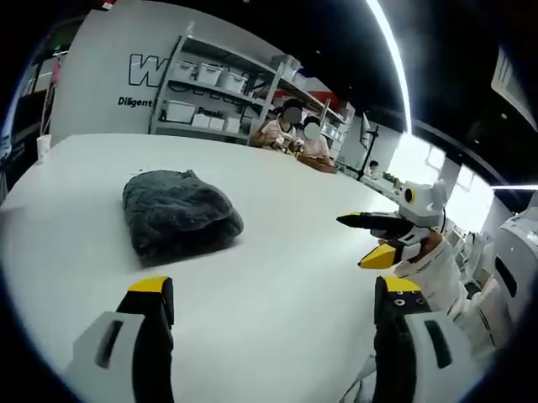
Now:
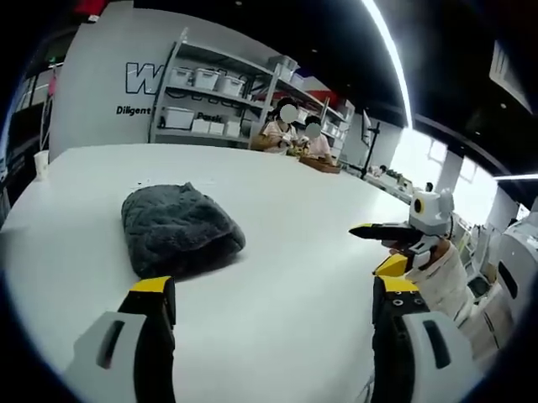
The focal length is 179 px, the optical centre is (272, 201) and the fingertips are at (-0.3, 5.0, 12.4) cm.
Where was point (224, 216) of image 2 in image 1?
[225, 199]
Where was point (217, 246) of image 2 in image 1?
[216, 229]
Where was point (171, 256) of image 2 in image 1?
[171, 235]
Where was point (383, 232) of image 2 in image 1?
[372, 222]
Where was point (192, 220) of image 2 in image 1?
[193, 202]
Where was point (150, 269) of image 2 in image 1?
[151, 247]
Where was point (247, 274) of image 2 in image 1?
[244, 260]
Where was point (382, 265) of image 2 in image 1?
[368, 256]
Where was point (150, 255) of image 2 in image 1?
[151, 232]
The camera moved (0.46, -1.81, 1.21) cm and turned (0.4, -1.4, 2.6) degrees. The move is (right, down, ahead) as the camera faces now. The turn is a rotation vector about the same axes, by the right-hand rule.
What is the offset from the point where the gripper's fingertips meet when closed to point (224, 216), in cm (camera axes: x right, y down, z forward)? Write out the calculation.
Match in image 1: (225, 199)
Lens distortion: small
Without the rotation = (225, 199) rotated by (-0.4, 1.4, -2.6) degrees = (230, 202)
Parallax in y = 202 - 216 = -14 px
Pixels from centre = 202 - 201 = 1 px
Depth = (focal length * move down - pixels from centre * move ahead) / parallax = (179 * (-1.81) - 1 * 1.21) / (-14) = (-323.99 - 1.21) / (-14) = -325.2 / (-14) = 23.2 cm
Right of the camera ~ -6.4 cm
Down from the camera ~ 1.9 cm
Offset = (right, down, depth) - fingertips = (-6.4, 1.9, 23.2) - (-0.3, 5.0, 12.4) = (-6.1, -3.1, 10.8) cm
Between the fingers? no
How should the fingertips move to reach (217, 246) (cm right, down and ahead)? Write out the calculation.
Match in image 1: (216, 229)
Lens distortion: too large to triangulate
Estimated depth ~ 23.6 cm
Right of the camera ~ -7.7 cm
Down from the camera ~ 6.2 cm
Offset = (right, down, depth) - fingertips = (-7.7, 6.2, 23.6) - (-0.3, 5.0, 12.4) = (-7.4, 1.2, 11.2) cm
Between the fingers? no
